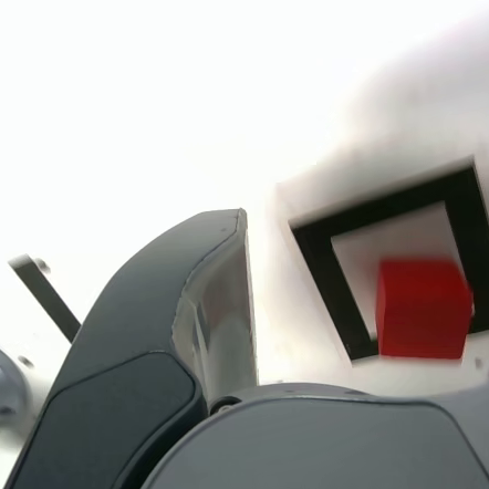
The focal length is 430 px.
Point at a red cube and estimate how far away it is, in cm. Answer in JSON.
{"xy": [424, 298], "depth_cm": 20.8}
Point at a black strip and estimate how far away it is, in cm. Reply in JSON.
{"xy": [22, 264], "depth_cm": 29.4}
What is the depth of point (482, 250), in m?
0.229
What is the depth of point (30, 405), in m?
0.368
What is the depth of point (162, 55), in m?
0.213
